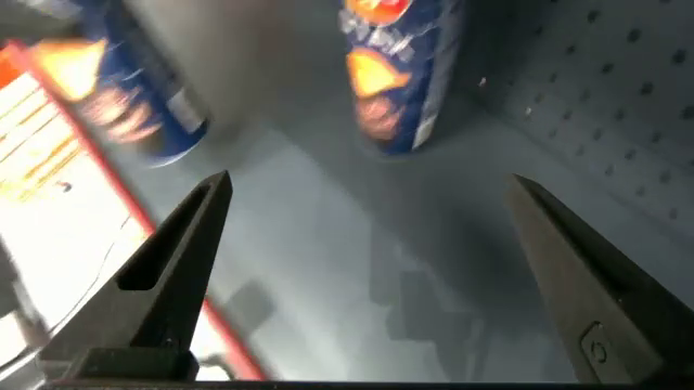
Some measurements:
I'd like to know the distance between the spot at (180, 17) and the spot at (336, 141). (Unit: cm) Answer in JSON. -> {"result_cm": 28.1}
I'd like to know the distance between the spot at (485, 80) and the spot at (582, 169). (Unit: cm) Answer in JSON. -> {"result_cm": 11.5}
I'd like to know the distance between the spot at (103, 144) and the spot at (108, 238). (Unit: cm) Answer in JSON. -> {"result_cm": 10.5}
